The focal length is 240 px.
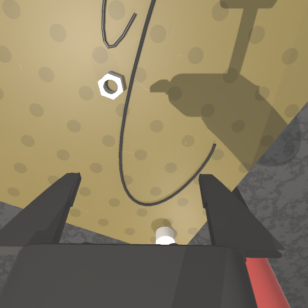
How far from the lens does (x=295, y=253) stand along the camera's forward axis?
1.512 m

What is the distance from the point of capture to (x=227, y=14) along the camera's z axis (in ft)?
1.005

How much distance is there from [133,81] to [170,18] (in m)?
0.095

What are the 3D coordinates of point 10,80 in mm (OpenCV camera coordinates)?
(-209, -106, 343)

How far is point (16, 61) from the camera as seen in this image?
330 mm

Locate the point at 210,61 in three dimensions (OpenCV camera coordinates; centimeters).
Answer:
(8.1, -13.2, 33.4)

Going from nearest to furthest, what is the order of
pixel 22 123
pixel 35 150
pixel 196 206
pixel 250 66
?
1. pixel 250 66
2. pixel 22 123
3. pixel 35 150
4. pixel 196 206

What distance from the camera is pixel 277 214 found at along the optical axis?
1.341 m

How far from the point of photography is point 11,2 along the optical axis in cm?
29.5

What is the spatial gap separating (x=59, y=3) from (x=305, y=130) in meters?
1.140

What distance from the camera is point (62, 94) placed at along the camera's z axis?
354 millimetres

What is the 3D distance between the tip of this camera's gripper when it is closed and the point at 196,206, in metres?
0.351

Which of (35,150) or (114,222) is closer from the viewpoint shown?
(35,150)

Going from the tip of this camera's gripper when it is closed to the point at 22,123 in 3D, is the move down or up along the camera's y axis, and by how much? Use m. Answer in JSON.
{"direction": "up", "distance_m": 0.062}

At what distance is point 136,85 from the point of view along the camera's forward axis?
0.349 meters

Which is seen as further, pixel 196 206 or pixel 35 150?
pixel 196 206

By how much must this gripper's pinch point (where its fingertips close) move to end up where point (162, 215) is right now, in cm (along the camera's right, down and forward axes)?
(2.5, 11.1, 33.6)

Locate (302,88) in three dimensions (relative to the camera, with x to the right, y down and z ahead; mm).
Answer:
(225, -99, 356)

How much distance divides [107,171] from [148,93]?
15.9cm

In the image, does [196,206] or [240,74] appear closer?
[240,74]

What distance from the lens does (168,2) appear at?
29.9 cm

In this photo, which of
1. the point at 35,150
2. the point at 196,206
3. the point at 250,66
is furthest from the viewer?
the point at 196,206

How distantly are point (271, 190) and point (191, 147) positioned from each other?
104.3 centimetres

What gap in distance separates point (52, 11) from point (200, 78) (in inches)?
8.50

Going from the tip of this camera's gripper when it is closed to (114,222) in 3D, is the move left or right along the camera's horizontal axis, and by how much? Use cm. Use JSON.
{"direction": "left", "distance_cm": 7.4}

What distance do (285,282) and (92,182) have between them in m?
1.823

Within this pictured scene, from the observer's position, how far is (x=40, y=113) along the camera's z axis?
14.48 inches
